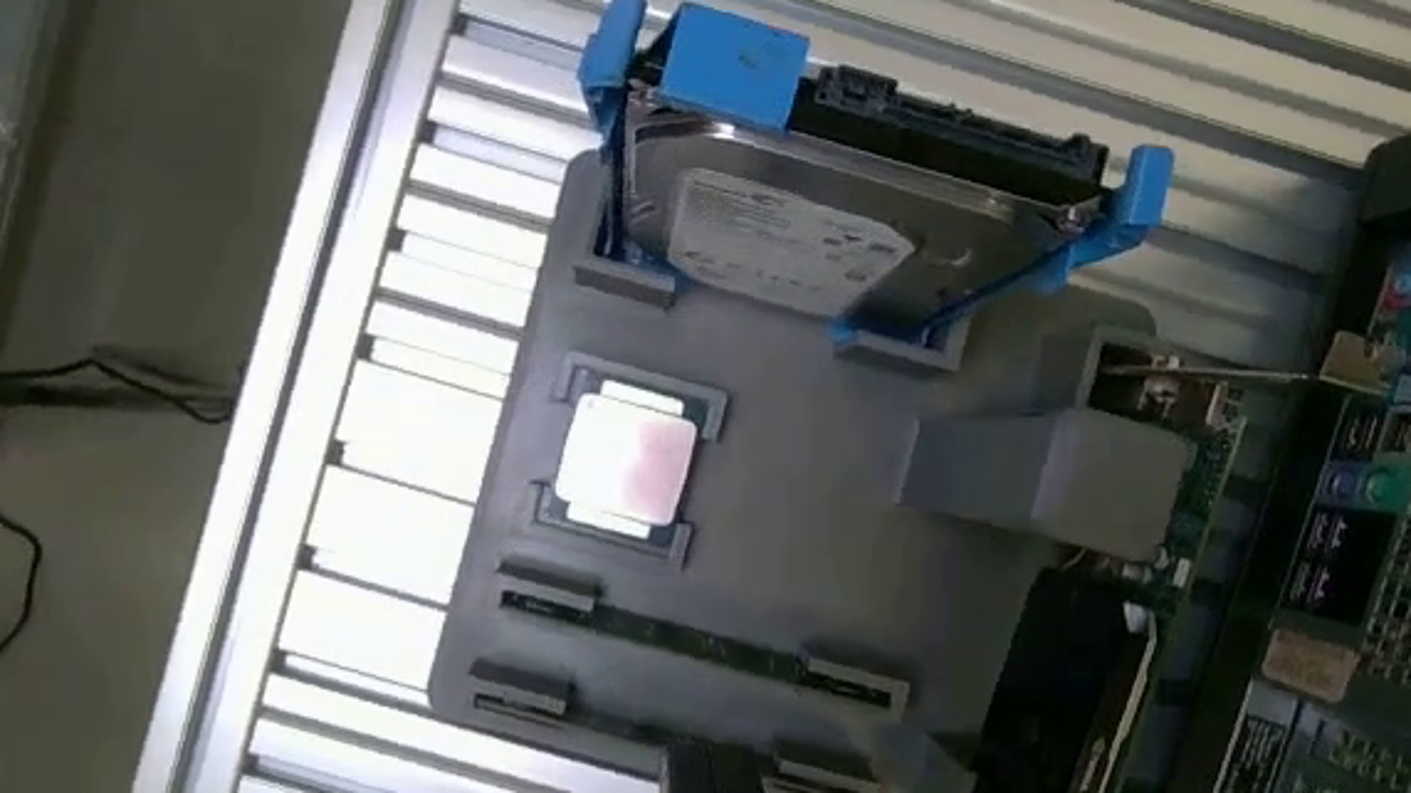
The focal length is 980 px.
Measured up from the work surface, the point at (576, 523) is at 1.8 cm.
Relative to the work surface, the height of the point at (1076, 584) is 5.4 cm.
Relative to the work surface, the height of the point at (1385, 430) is 3.9 cm.
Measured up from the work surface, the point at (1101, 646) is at 7.4 cm.
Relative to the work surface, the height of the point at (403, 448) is 0.0 cm.
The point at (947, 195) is 15.1 cm above the work surface.
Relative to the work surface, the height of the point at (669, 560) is 1.9 cm.
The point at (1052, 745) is 6.6 cm above the work surface.
